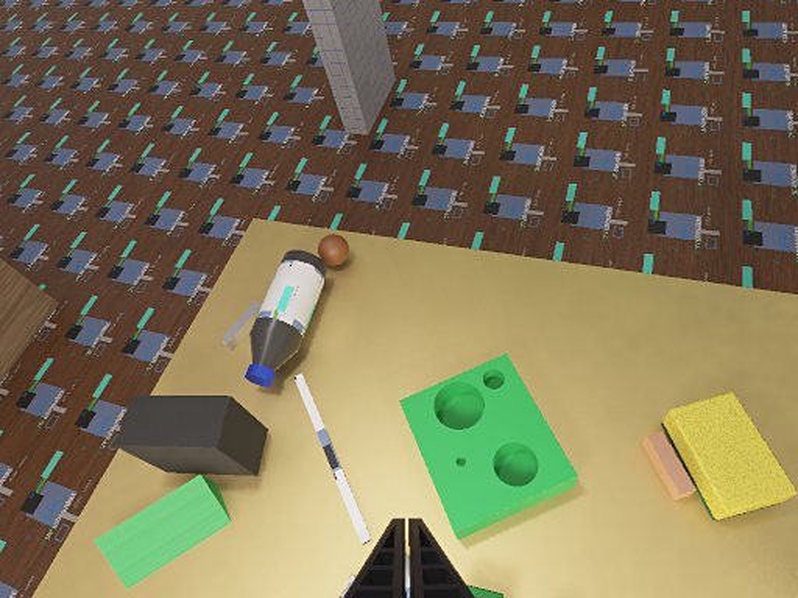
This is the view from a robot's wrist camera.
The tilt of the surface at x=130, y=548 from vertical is 51 degrees.
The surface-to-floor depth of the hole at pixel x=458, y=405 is 27 mm.
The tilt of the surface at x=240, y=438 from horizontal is 90 degrees.
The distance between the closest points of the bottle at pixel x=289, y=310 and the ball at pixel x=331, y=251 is 12 mm.
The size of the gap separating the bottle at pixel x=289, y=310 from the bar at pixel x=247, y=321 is 18 mm.
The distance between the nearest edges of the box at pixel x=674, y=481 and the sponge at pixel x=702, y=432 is 7 mm.
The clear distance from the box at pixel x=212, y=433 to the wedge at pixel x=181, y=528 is 9 mm.
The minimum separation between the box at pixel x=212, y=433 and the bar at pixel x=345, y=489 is 47 mm.
